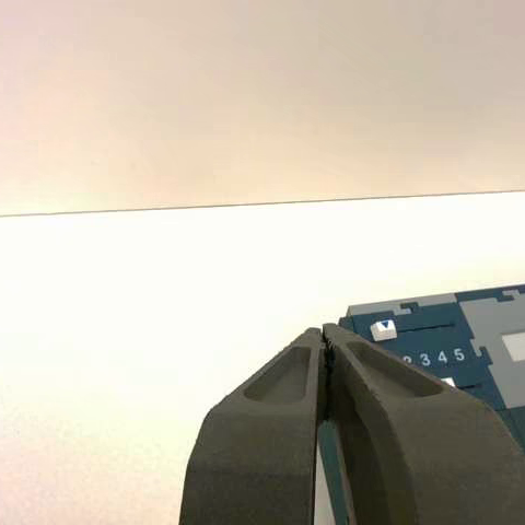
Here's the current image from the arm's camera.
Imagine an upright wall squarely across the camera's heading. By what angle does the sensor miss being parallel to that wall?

approximately 54 degrees

